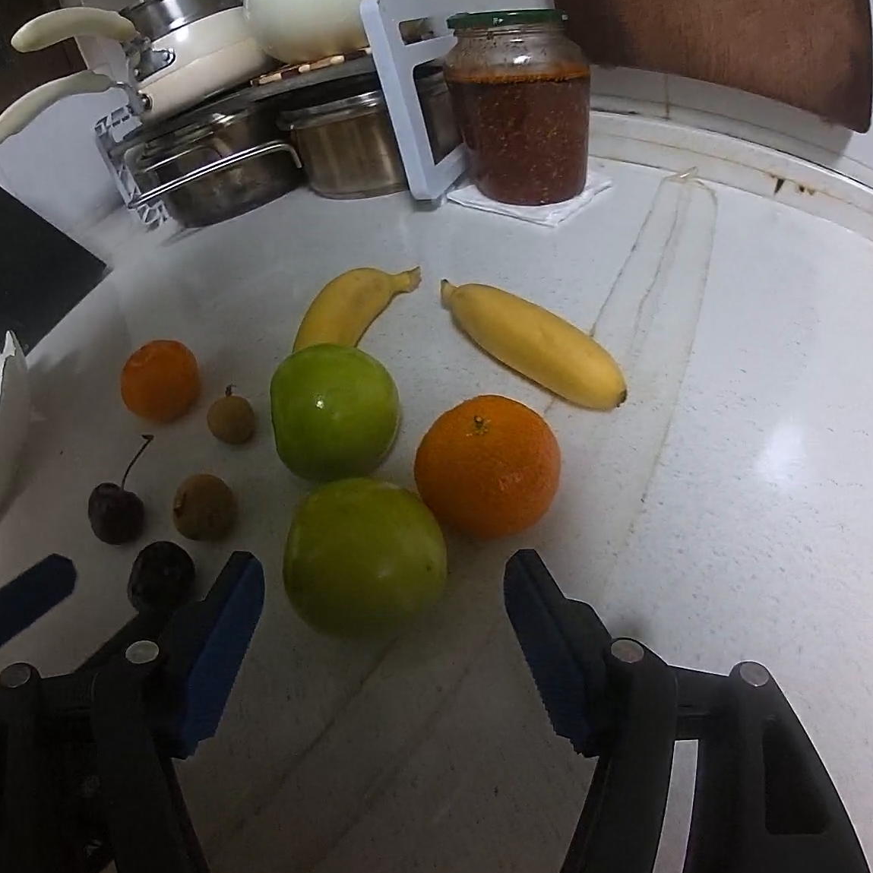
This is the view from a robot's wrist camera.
Question: Is there more horizontal room between the dark fruit located at column 162, row 571 and the left edge of the photo than between it and the right edge?
A: no B: yes
Answer: A

Question: Should I tell a person facing the camera to turn to their left from the green fruit located at column 365, row 558 to find the dark fruit located at column 162, row 571?
A: yes B: no
Answer: B

